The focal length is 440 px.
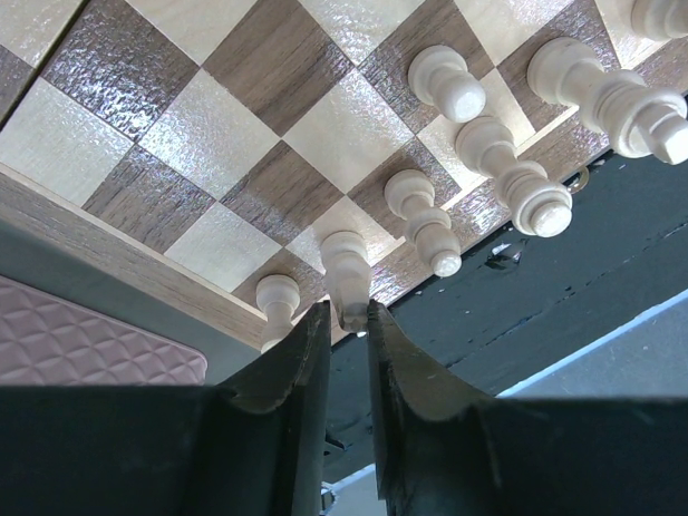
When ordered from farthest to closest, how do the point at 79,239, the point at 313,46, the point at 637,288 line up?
the point at 637,288
the point at 79,239
the point at 313,46

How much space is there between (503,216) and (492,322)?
0.090 m

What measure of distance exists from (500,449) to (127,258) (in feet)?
0.495

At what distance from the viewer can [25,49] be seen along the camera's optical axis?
0.109 meters

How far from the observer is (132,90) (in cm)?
11.9

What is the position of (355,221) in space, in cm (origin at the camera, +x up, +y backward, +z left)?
(1.3, -15.9, -0.4)

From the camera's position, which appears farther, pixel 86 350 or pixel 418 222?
pixel 86 350

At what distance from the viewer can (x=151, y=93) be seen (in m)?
0.120

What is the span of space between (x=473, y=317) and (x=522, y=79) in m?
0.136

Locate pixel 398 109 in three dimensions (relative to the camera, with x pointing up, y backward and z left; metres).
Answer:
(0.046, -0.134, -0.017)

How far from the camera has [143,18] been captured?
10.8 centimetres

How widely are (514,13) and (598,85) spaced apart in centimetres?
3.3

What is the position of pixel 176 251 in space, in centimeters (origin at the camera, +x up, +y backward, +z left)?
(0.2, -15.5, 6.0)

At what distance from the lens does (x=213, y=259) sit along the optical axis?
159mm

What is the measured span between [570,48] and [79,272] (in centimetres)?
19.9

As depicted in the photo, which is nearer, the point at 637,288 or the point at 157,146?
the point at 157,146

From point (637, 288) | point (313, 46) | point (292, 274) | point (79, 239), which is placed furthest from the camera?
point (637, 288)

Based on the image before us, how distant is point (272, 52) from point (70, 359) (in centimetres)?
14.6

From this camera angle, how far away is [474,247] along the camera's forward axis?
209 mm

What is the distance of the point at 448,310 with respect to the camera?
232mm

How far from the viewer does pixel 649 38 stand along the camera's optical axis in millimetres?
128

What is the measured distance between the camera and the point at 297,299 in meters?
0.169
